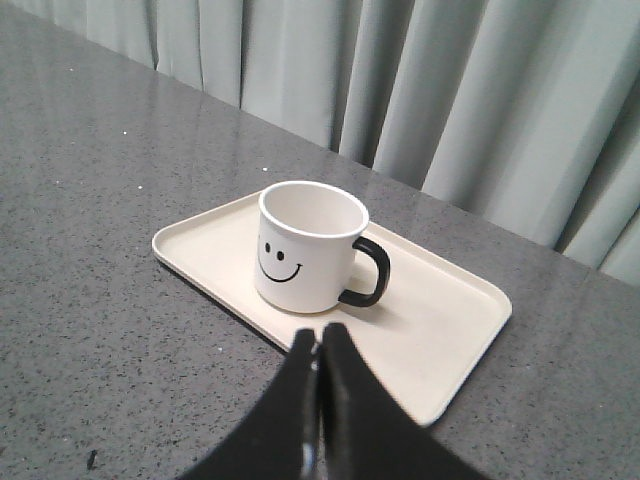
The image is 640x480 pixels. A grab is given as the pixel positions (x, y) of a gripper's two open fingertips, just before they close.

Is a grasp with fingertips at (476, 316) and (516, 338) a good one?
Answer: Yes

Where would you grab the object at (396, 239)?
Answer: [[460, 331], [526, 334]]

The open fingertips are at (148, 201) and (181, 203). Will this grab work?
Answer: No

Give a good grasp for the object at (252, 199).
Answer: [[138, 254], [172, 256]]

